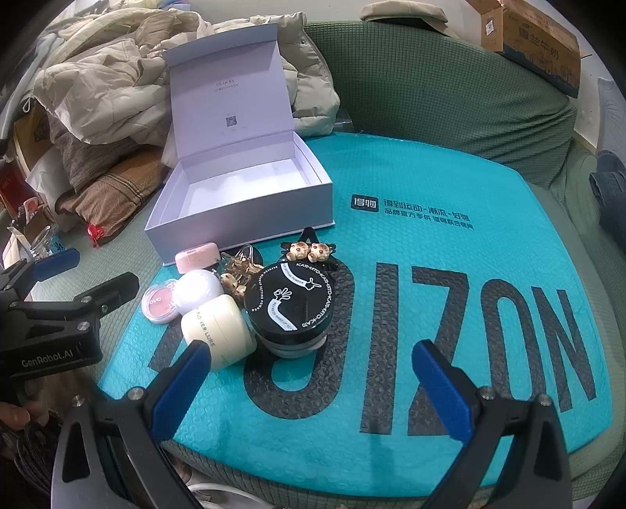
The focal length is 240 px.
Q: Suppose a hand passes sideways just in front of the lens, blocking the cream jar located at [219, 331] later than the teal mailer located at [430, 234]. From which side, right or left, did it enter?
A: Right.
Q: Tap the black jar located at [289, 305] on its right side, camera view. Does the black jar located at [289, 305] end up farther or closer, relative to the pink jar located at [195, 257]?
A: Closer.
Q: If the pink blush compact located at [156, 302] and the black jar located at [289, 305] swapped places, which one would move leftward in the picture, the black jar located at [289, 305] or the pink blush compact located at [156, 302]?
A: The black jar.
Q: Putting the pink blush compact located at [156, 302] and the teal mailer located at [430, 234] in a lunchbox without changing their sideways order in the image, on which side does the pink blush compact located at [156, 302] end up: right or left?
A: Left.
